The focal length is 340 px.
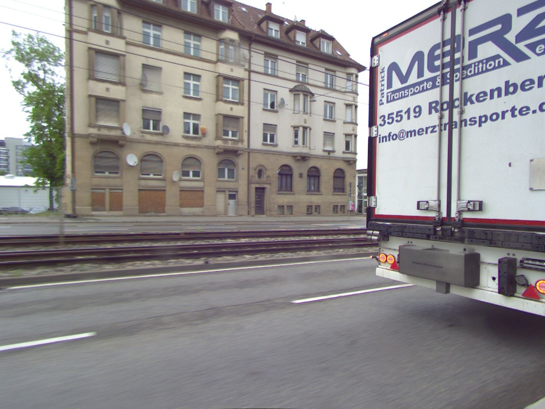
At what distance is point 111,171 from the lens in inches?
998

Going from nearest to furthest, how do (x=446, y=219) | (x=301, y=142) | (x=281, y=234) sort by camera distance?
(x=446, y=219)
(x=281, y=234)
(x=301, y=142)

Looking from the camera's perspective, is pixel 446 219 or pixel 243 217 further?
pixel 243 217

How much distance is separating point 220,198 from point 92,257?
2260 centimetres

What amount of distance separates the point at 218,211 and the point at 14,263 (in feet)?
76.0

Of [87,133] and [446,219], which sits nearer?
[446,219]

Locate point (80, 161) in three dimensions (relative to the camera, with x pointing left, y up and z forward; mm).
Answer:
(13875, 2978, 23913)

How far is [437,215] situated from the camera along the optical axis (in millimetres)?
3485

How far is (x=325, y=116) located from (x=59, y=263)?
634 cm

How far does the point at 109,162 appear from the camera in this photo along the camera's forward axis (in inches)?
992

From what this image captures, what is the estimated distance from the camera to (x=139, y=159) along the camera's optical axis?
1037 inches

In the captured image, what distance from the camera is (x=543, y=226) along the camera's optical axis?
2784mm

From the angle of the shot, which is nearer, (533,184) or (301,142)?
(533,184)

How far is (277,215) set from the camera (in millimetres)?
31004

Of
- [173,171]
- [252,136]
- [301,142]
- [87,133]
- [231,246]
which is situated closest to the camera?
[231,246]

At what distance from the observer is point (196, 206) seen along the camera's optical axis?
29000 millimetres

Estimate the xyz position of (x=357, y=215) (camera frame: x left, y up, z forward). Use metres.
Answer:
(-1.10, -0.14, 4.38)

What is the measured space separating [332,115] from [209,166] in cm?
2541

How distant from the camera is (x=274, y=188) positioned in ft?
108

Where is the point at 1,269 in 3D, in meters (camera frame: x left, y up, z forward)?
(5.16, -1.19, 6.22)

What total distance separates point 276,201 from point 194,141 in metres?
9.75

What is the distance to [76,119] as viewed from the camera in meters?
23.7

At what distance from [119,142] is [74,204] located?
5.47 metres
